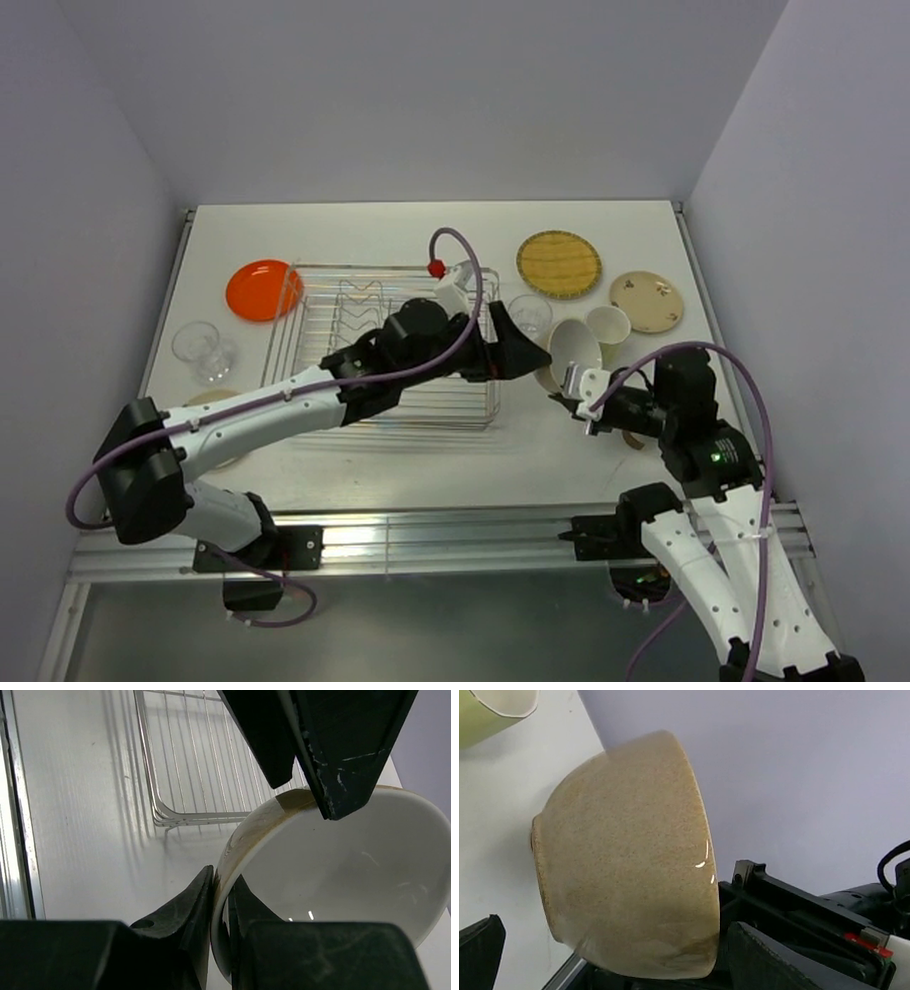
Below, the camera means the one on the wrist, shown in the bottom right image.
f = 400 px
**Question:** Guess the length of the bowl seen at 631,850.
**Answer:** Judging from the image, the bowl seen at 631,850 is about 9.9 cm long.

